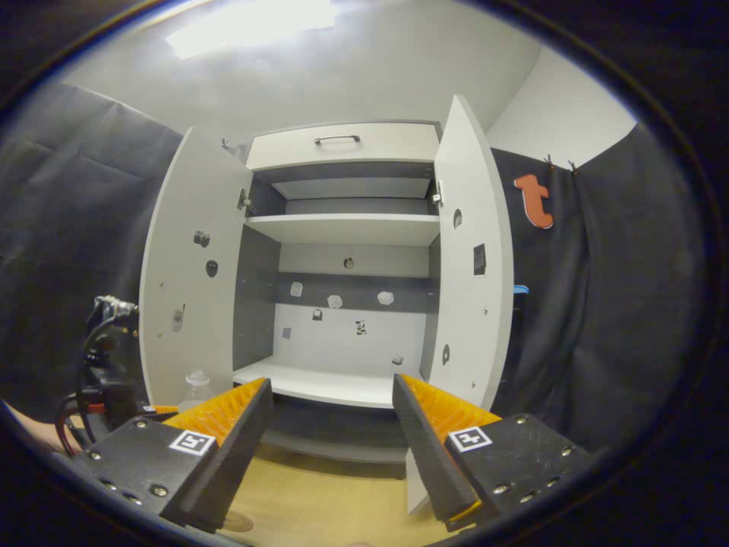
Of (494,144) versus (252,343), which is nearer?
(252,343)

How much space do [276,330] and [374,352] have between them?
336mm

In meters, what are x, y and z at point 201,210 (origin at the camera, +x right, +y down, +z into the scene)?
(-0.298, -0.139, 0.367)

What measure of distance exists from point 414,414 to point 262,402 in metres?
0.083

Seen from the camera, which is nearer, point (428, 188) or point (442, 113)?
point (428, 188)

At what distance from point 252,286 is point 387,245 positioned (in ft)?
1.376

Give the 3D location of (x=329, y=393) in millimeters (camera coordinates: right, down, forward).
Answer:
(-74, 320, 504)

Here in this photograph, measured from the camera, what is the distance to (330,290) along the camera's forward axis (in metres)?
0.763

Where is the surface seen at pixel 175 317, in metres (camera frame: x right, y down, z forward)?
(-0.310, 0.083, 0.308)

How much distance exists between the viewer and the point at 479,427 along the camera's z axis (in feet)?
0.234

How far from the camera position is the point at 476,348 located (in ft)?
0.847

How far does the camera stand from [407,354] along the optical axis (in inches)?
28.41

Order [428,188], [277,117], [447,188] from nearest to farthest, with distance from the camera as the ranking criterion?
[447,188], [428,188], [277,117]

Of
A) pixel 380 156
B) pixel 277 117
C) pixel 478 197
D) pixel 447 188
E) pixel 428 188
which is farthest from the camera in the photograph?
pixel 277 117

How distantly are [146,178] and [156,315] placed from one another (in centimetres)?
59.6

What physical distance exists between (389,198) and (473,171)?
0.509 m

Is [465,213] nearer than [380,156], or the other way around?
[465,213]

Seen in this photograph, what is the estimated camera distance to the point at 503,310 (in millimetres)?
212

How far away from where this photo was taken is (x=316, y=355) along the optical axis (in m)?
0.745

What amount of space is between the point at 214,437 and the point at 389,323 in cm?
70.0

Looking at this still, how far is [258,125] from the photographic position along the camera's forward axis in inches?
71.57

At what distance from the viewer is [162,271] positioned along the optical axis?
11.01 inches

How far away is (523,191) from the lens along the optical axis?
842mm
